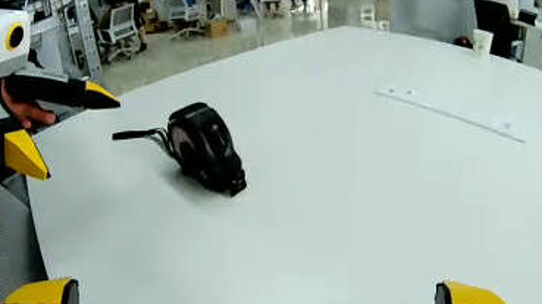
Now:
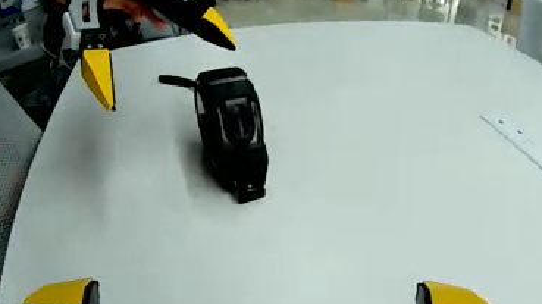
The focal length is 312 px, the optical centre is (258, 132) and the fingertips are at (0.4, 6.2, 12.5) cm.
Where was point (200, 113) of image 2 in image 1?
[180, 144]
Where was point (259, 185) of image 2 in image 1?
[241, 178]
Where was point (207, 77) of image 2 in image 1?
[182, 113]
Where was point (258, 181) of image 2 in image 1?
[239, 176]
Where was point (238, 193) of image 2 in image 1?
[229, 189]
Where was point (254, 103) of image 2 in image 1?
[222, 122]
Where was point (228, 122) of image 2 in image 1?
[211, 140]
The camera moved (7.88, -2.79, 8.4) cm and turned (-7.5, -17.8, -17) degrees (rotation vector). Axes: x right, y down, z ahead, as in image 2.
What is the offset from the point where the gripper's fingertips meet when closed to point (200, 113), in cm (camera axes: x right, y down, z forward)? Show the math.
Same point in image 1: (180, 144)
Lens distortion: small
Without the rotation = (180, 144) rotated by (7.5, 17.8, 17) degrees = (283, 95)
Disparity in x = 283 - 200 = 83 px
Pixels from centre = 283 - 258 = 25 px
Depth = (focal length * move right - pixels from centre * move ahead) / disparity = (312 * 7.88 - 25 * 8.4) / 83 = (2458.56 - 210) / 83 = 2248.56 / 83 = 27.1 cm
Right of the camera = (x - centre x) * depth / focal length = (200 - 258) * 27.1 / 312 = -5.0 cm
Down from the camera = (y - centre y) * depth / focal length = (113 - 132) * 27.1 / 312 = -1.7 cm
From the fingertips = (right, down, depth) - fingertips = (-5.0, -1.7, 27.1) - (0.4, 6.2, 12.5) = (-5.4, -7.9, 14.6) cm
Between the fingers? no
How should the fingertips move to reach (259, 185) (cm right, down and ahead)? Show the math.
Same point in image 1: (241, 178)
Lens distortion: small
Without the rotation = (241, 178) rotated by (7.5, 17.8, 17) degrees = (331, 145)
Disparity in x = 331 - 259 = 72 px
Pixels from centre = 331 - 258 = 73 px
Depth = (focal length * move right - pixels from centre * move ahead) / disparity = (312 * 7.88 - 73 * 8.4) / 72 = (2458.56 - 613.2) / 72 = 1845.36 / 72 = 25.6 cm
Right of the camera = (x - centre x) * depth / focal length = (259 - 258) * 25.6 / 312 = 0.1 cm
Down from the camera = (y - centre y) * depth / focal length = (185 - 132) * 25.6 / 312 = 4.3 cm
From the fingertips = (right, down, depth) - fingertips = (0.1, 4.3, 25.6) - (0.4, 6.2, 12.5) = (-0.3, -1.9, 13.1) cm
Between the fingers? no
